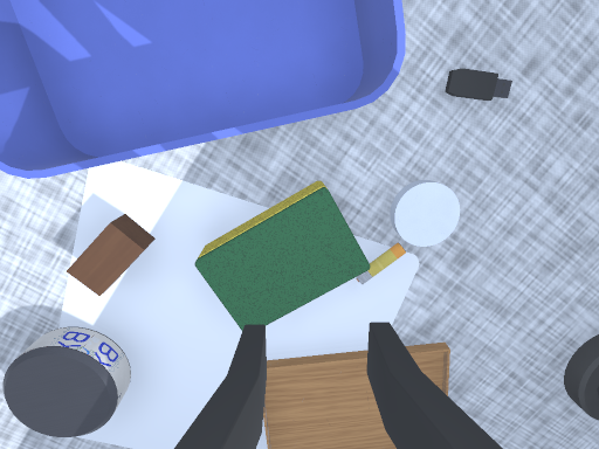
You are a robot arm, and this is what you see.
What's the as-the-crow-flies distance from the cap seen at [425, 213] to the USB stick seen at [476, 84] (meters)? 0.098m
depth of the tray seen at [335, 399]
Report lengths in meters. 0.326m
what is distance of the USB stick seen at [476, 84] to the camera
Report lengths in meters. 0.252m
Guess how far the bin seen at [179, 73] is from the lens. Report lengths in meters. 0.243m
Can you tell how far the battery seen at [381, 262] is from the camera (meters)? 0.283m
